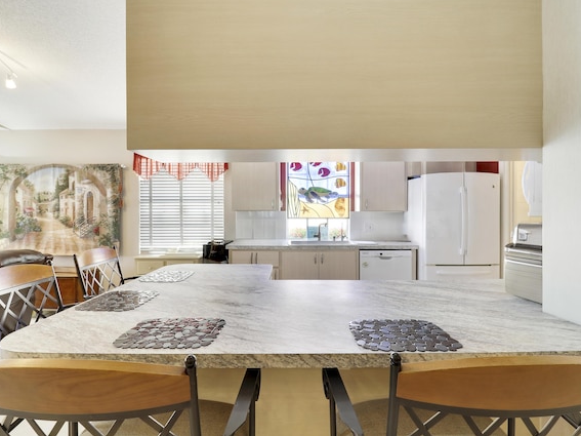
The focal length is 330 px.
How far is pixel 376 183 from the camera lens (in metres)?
4.20

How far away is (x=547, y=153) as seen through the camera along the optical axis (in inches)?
47.2

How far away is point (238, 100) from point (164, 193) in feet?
12.9

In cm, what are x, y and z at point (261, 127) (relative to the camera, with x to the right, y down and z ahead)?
(-11, -34, 124)

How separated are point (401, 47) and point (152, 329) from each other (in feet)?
4.36

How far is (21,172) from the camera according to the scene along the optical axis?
462cm

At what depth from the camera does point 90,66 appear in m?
3.16

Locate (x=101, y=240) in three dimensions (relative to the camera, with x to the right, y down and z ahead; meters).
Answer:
(-2.72, 0.32, 4.66)

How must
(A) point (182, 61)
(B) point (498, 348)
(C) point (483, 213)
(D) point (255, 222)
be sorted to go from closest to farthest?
(B) point (498, 348) < (A) point (182, 61) < (C) point (483, 213) < (D) point (255, 222)

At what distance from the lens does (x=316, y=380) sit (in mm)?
1265

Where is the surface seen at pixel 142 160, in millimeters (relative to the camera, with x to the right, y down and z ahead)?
(-2097, -816, 4604)

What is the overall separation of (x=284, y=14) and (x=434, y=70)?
60 centimetres

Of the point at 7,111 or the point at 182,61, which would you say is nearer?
the point at 182,61

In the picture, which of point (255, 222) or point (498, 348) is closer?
point (498, 348)

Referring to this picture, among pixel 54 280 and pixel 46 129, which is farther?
pixel 46 129

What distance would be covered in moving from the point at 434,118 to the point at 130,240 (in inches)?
181

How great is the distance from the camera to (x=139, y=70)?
1.22 meters

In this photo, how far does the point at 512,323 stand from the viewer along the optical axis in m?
1.11

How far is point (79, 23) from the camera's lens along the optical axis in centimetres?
256

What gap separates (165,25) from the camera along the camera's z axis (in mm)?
1211

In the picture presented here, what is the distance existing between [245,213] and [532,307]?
372 cm

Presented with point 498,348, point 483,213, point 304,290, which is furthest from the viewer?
point 483,213

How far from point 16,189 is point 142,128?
477 cm
